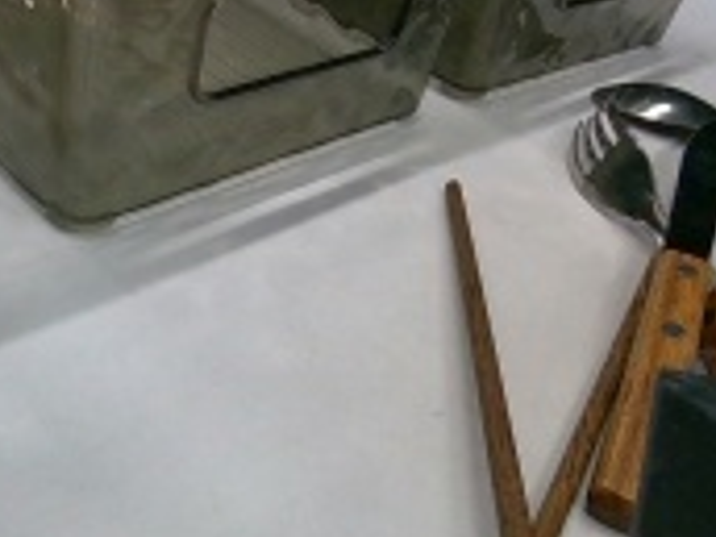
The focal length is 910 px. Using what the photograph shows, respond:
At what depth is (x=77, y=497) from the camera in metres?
0.169

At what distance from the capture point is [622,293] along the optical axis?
276mm

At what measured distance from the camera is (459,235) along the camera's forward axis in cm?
27.3

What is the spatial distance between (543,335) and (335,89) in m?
0.096

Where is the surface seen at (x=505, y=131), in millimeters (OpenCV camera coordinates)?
(51, -48, 342)

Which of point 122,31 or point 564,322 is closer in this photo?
point 122,31

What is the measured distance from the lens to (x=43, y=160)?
0.226 meters

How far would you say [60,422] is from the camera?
0.597 feet

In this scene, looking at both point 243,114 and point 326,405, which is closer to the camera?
point 326,405

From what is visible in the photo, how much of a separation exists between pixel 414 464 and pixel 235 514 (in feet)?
0.145

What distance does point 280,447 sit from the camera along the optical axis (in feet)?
0.636

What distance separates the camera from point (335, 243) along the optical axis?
0.852 ft

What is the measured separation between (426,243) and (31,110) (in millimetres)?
117

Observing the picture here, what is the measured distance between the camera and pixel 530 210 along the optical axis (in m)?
0.302

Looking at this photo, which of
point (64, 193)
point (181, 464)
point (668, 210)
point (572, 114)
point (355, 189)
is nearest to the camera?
point (181, 464)

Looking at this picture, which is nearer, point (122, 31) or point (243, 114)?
point (122, 31)

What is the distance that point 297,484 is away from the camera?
187 millimetres

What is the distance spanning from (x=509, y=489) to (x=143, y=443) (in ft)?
0.257

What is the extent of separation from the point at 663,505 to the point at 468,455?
11.6cm

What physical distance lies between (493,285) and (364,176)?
2.24 inches

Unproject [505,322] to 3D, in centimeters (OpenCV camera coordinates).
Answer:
(3.9, 1.5, 25.1)

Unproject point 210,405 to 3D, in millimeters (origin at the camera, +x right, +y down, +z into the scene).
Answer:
(-33, 31, 198)

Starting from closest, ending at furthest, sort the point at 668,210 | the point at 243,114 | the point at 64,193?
the point at 64,193, the point at 243,114, the point at 668,210
